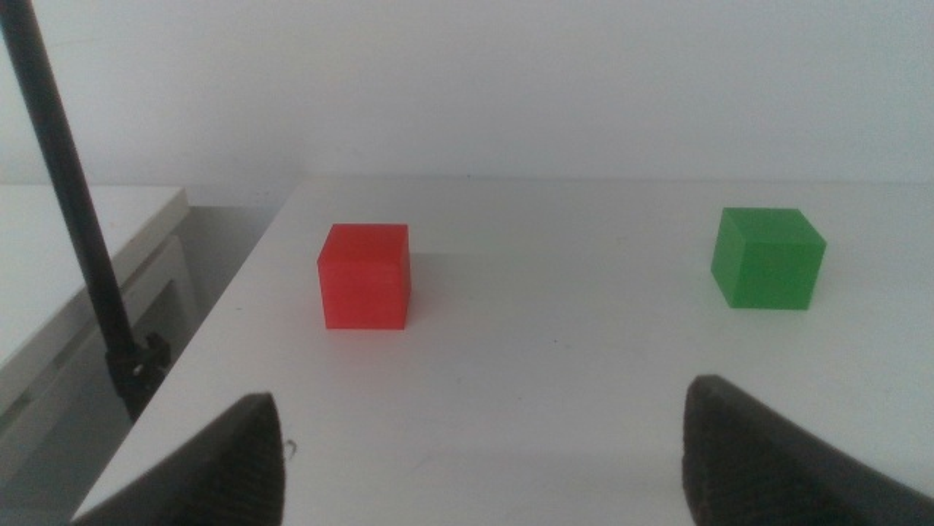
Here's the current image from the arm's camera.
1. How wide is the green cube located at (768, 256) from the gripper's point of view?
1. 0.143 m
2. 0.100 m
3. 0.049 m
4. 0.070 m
4. 0.070 m
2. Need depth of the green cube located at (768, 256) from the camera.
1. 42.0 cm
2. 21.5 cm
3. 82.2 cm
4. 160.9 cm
1. 42.0 cm
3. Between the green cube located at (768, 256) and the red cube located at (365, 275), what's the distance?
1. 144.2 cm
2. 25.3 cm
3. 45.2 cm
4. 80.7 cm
2. 25.3 cm
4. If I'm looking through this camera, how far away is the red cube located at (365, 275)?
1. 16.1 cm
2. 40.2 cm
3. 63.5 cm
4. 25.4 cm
2. 40.2 cm
